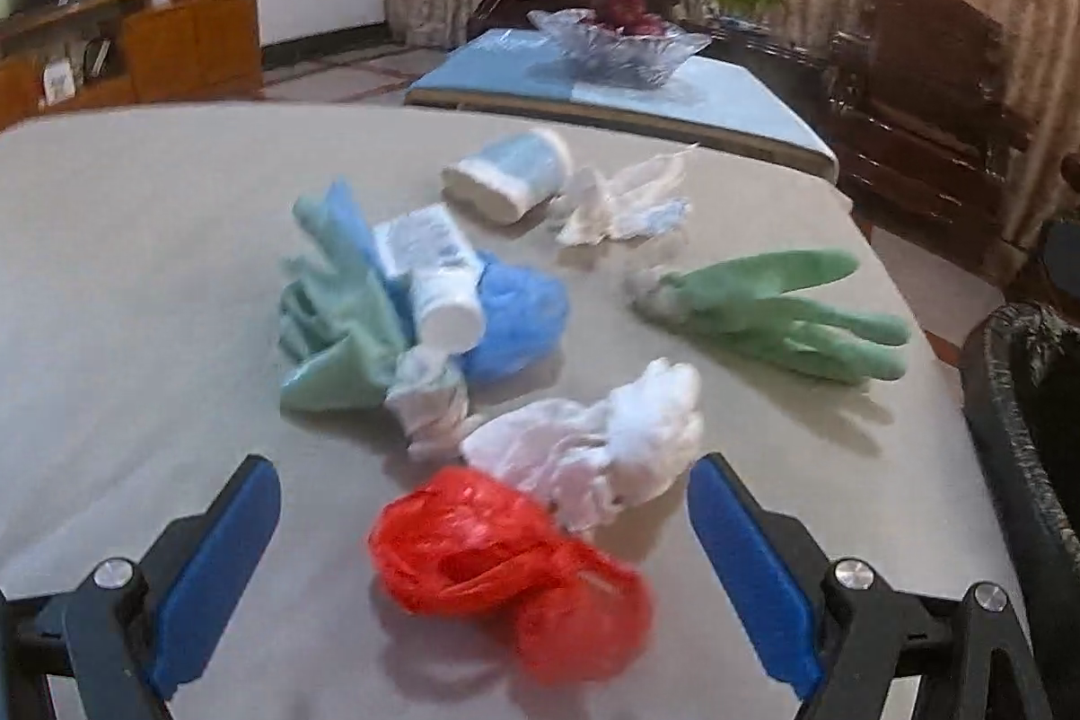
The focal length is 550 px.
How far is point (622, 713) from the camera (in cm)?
13.4
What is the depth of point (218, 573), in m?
0.077
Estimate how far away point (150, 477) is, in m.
0.195
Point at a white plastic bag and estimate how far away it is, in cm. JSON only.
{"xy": [597, 436], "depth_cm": 18.4}
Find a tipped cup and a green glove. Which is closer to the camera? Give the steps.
Tipped cup: at (507, 171), depth ≈ 36.7 cm
Green glove: at (768, 302), depth ≈ 24.5 cm
Comparison: 24.5 < 36.7
Closer: green glove
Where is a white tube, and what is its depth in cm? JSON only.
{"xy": [450, 307], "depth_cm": 21.3}
